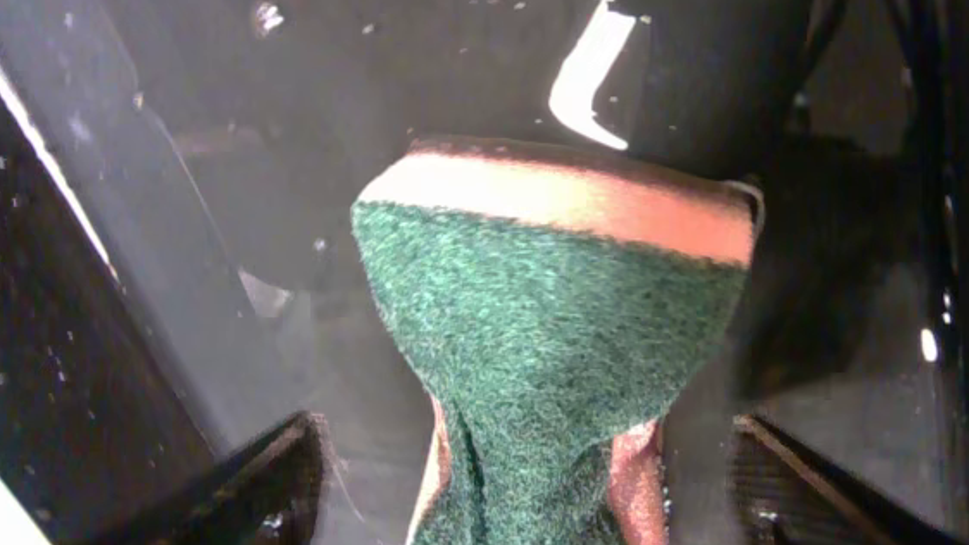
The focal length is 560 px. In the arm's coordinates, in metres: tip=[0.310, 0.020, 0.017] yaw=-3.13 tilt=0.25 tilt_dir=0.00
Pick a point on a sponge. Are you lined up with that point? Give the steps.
Sponge: pixel (556, 257)
Where the gripper would land: (524, 444)
Gap right in the picture ≈ 0.004 m
Gap up in the picture ≈ 0.037 m
Picture right, in the arm's axes = (cos(yaw), sin(yaw)) = (cos(-3.13), sin(-3.13)) = (-1.000, -0.012)
Picture up, in the arm's axes = (-sin(yaw), cos(yaw)) = (0.012, -1.000)
Move = gap right · picture right + gap up · picture up = 0.004 · (-1.000, -0.012) + 0.037 · (0.012, -1.000) = (-0.004, -0.037) m
New position = tip + move = (0.310, 0.020) + (-0.004, -0.037) = (0.306, -0.017) m
Distance to move = √((-0.004)² + (-0.037)²) = 0.037 m
Lined up (within 0.02 m)? 0.037 ≥ 0.02, so no
